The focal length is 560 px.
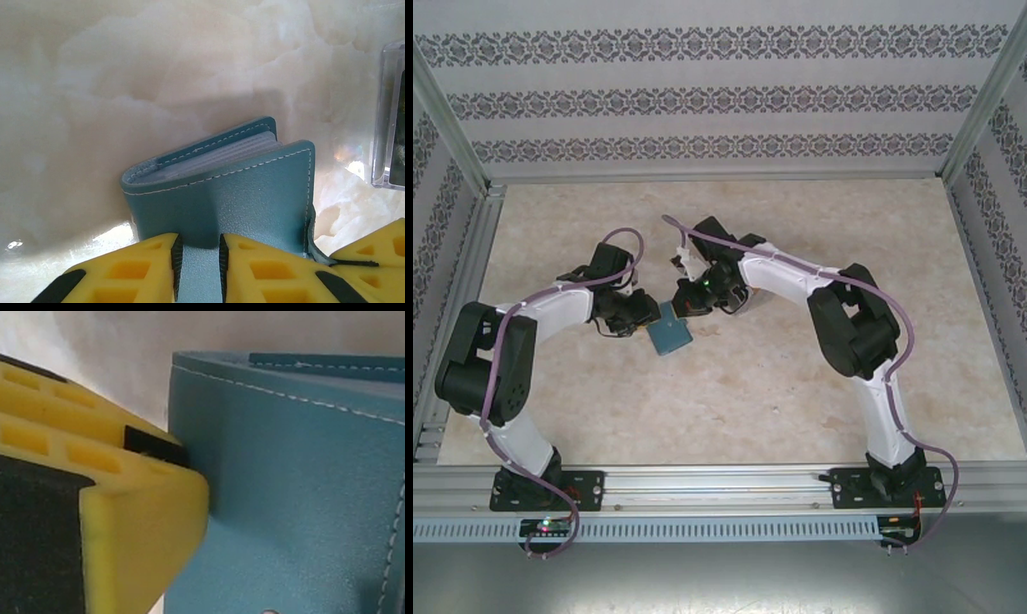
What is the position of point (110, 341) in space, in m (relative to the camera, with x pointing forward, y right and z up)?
(0.181, -0.028, 0.038)

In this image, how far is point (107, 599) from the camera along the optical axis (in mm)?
95

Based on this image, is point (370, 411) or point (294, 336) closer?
point (370, 411)

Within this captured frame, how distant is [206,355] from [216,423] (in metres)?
0.02

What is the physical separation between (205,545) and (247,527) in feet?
0.05

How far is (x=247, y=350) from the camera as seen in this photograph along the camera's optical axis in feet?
0.47

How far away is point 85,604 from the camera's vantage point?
0.09 m

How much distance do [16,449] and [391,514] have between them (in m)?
0.06

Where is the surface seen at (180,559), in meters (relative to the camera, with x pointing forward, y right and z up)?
(0.115, -0.004, -0.020)

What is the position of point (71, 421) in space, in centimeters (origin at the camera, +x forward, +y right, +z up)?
(12.5, -2.8, 0.9)

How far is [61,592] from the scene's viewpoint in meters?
0.09

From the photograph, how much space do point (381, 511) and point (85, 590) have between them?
0.169ft

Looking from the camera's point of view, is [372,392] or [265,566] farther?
[265,566]

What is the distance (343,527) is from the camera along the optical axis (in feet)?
0.33

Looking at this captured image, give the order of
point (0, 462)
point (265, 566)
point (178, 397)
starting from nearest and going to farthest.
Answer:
point (0, 462) → point (265, 566) → point (178, 397)

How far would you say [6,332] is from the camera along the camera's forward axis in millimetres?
223

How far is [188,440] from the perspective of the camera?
0.13 metres

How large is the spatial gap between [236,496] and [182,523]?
14mm

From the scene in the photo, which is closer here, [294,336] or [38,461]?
[38,461]

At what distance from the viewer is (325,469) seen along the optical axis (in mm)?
101

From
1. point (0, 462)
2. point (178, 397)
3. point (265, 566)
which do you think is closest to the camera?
point (0, 462)

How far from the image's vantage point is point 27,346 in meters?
0.21

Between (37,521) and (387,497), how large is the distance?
0.06m
